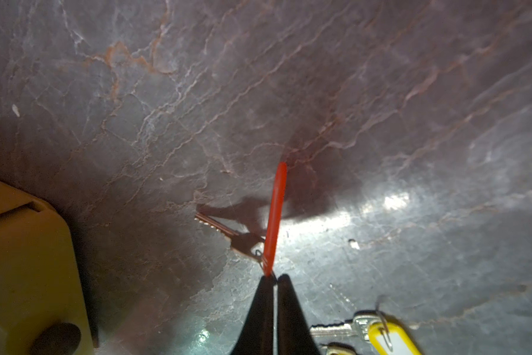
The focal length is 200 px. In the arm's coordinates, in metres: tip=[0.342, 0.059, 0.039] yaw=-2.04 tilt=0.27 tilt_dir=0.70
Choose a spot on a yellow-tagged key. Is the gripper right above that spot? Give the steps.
Yellow-tagged key: pixel (391, 342)
Spot straight below the gripper: (286, 245)
Gap right in the image ≈ 0.070 m
Gap up in the image ≈ -0.056 m
Image right, in the arm's axes = (cos(yaw), sin(yaw)) = (cos(-2.04), sin(-2.04)) = (-0.452, -0.892)
Image up, in the arm's axes = (-sin(yaw), cos(yaw)) = (0.892, -0.452)
Move = gap right × image right + gap up × image up = 0.070 × (-0.452, -0.892) + (-0.056) × (0.892, -0.452) = (-0.082, -0.037) m
New position = tip + move = (0.342, 0.059) + (-0.082, -0.037) = (0.260, 0.022) m
Distance to move = √((-0.082)² + (-0.037)²) = 0.090 m
Lined up (within 0.02 m)? 0.090 ≥ 0.02, so no
